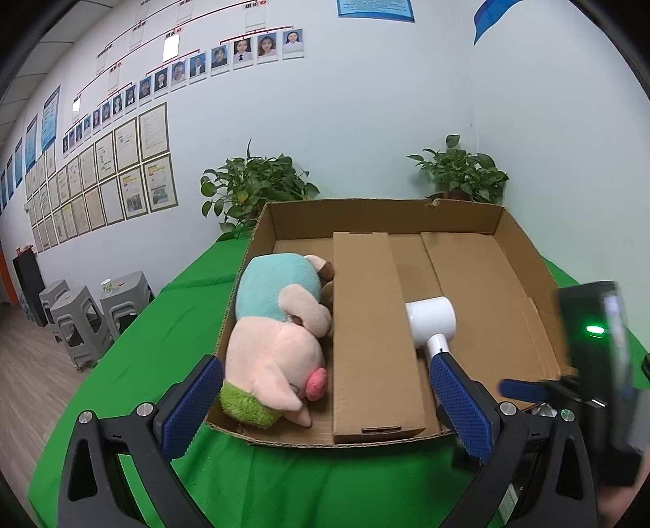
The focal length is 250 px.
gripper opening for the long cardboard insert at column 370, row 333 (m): 0.078
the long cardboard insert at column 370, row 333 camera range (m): 0.239
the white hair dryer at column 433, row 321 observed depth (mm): 258
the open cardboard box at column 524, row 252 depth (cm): 33.2
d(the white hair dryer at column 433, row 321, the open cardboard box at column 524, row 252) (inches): 10.1
